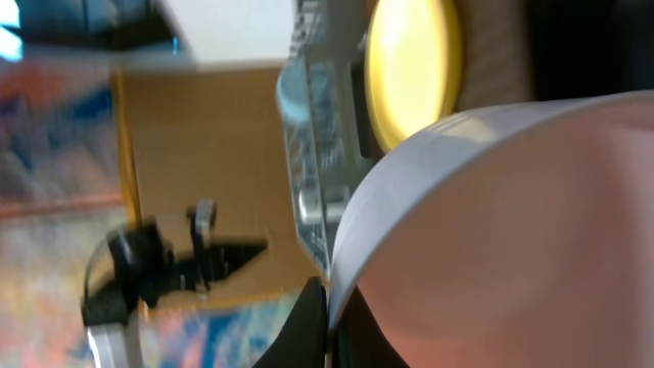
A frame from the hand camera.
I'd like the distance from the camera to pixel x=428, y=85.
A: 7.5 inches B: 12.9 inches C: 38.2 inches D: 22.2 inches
B
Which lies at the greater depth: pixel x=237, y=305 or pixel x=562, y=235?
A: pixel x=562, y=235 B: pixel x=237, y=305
B
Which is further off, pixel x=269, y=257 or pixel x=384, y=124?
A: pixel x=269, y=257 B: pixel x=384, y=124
A
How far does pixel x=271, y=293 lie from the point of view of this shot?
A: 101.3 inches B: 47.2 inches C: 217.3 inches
B
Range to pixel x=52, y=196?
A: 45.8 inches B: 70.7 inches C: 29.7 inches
A
